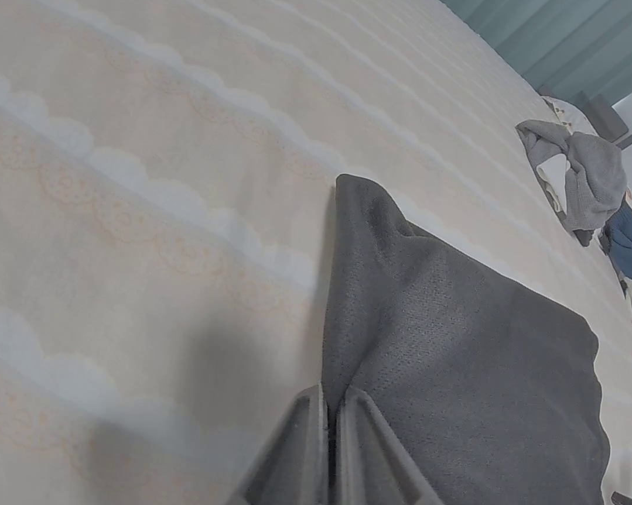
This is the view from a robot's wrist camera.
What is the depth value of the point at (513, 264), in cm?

It's 23.7 centimeters away.

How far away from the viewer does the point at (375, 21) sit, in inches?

13.0 inches or so.

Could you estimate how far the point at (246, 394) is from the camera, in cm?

10.4 centimeters, roughly.

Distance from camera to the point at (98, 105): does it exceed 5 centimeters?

yes

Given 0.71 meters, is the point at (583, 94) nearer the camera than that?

no

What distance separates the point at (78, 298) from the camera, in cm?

8.8 centimeters or so.

